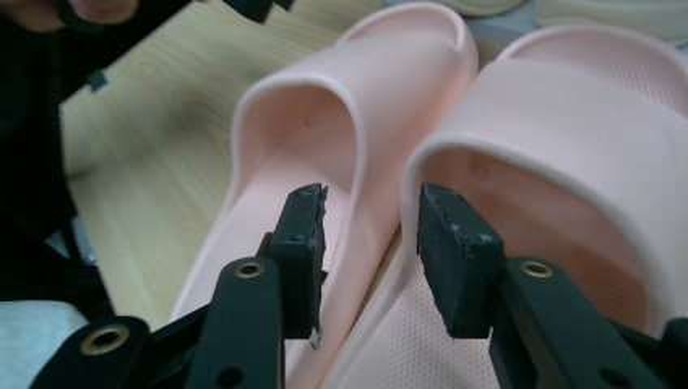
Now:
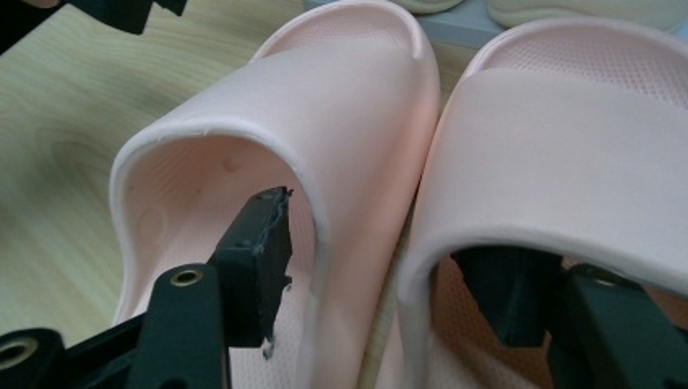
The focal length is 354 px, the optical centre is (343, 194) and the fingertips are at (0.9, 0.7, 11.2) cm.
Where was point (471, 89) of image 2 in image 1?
[493, 72]
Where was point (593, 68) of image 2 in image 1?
[597, 65]
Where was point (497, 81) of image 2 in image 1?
[516, 68]
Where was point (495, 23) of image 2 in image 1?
[535, 27]
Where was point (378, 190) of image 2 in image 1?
[407, 140]
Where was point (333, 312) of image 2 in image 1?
[363, 218]
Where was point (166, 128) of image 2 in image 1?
[276, 79]
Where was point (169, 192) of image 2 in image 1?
[267, 131]
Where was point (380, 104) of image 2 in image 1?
[417, 80]
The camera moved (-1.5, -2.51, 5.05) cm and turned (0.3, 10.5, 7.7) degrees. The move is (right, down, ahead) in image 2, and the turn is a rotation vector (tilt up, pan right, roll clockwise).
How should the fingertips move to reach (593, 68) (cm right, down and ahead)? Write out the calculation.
Match in image 1: (597, 65)
Lens distortion: small
Without the rotation = (597, 65) rotated by (-0.3, -10.5, -7.7) degrees = (492, 54)
Disparity in x = 492 - 593 = -101 px
Pixels from centre = 492 - 343 = 149 px
Depth = (focal length · move right - pixels from centre · move ahead) / disparity = (354 · (-1.5) - 149 · 5.05) / (-101) = (-531 - 752.45) / (-101) = -1283.45 / (-101) = 12.7 cm
Right of the camera ≈ 9.1 cm
Down from the camera ≈ -4.6 cm
Offset = (right, down, depth) - fingertips = (9.1, -4.6, 12.7) - (0.9, 0.7, 11.2) = (8.2, -5.3, 1.5) cm
Would closing now pinch that exact spot? no
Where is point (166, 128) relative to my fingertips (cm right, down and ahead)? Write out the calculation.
Match in image 1: (276, 79)
Lens distortion: small
Without the rotation = (276, 79) rotated by (-0.3, -10.5, -7.7) degrees = (190, 90)
Disparity in y = 90 - 128 = -38 px
Pixels from centre = 90 - 194 = -104 px
Depth = (focal length · move down - pixels from centre · move ahead) / disparity = (354 · (-2.51) - (-104) · 5.05) / (-38) = (-888.54 - (-525.2)) / (-38) = -363.34 / (-38) = 9.6 cm
Right of the camera = (x - centre x) · depth / focal length = (166 - 343) · 9.6 / 354 = -4.8 cm
Down from the camera = (y - centre y) · depth / focal length = (128 - 194) · 9.6 / 354 = -1.8 cm
Offset = (right, down, depth) - fingertips = (-4.8, -1.8, 9.6) - (0.9, 0.7, 11.2) = (-5.7, -2.5, -1.6) cm
Would closing now pinch that exact spot? no
